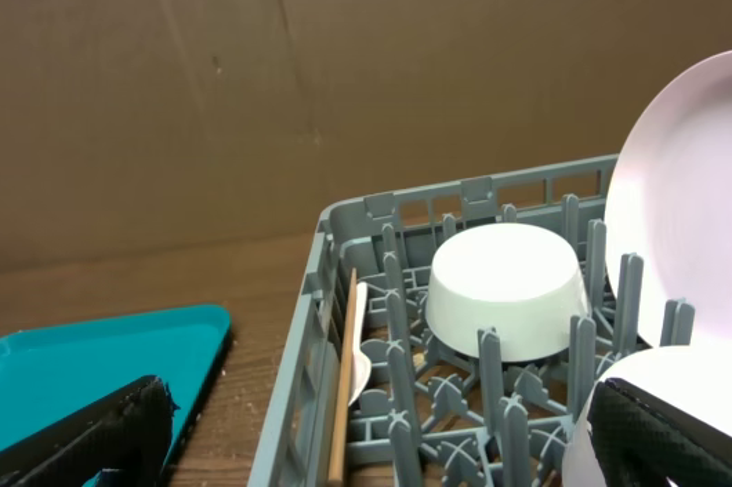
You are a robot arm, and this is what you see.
the thin stick at x=339, y=432 alignment move from the gripper axis: left 0.03 m and down 0.15 m
the white bowl at x=504, y=275 distance from lens: 0.29 m
the white bowl at x=504, y=275 lateral displacement from the jaws: right 0.08 m
